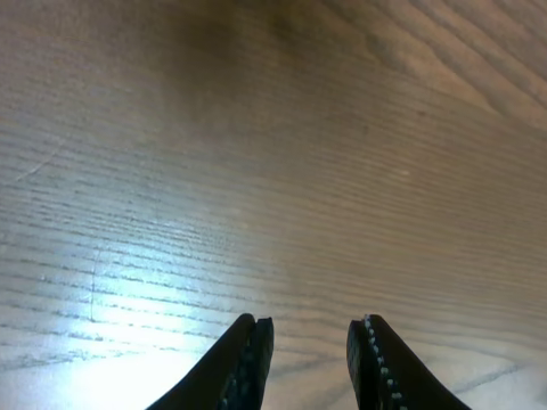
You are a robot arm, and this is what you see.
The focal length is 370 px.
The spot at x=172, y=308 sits 20.1 centimetres from the camera.
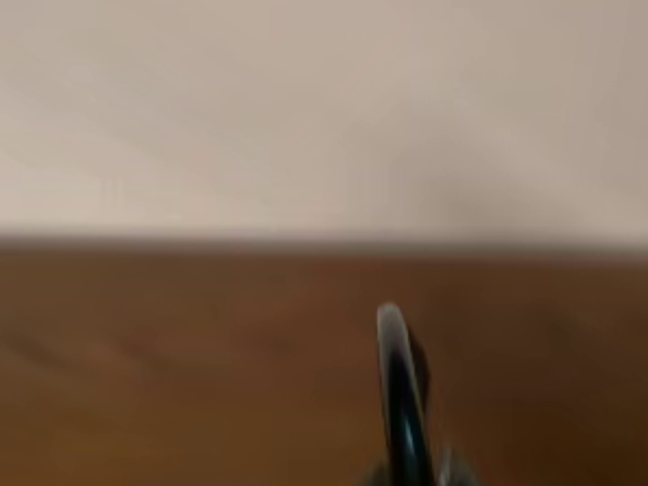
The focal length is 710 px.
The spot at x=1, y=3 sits 48.1 centimetres from the camera.
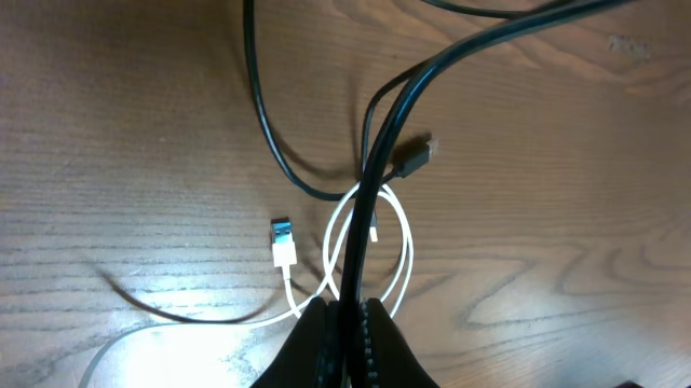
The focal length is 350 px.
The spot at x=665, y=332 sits 52.5 centimetres from the camera.
